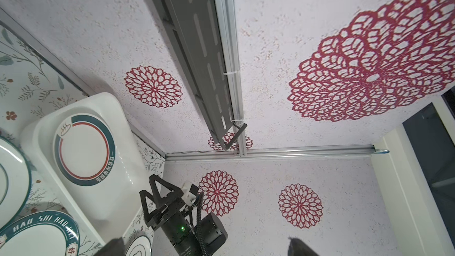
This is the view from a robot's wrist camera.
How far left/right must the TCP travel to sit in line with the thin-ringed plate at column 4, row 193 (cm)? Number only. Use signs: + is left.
+36.7
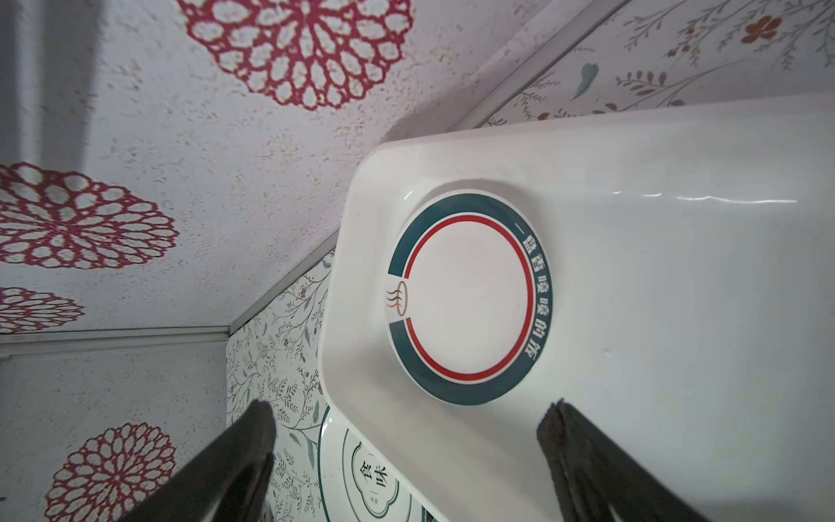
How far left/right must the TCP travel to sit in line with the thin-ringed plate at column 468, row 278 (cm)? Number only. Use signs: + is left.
-4.9
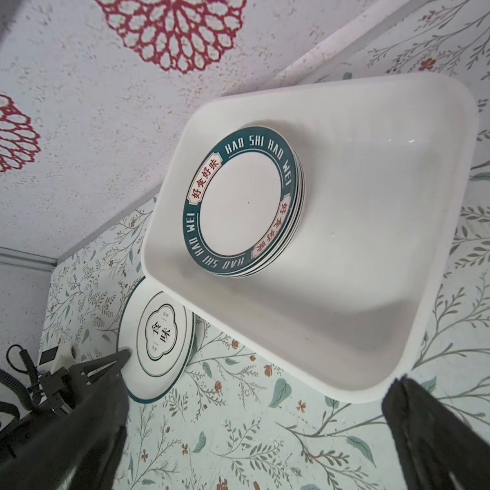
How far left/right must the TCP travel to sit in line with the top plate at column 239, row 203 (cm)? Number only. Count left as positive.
+3.2
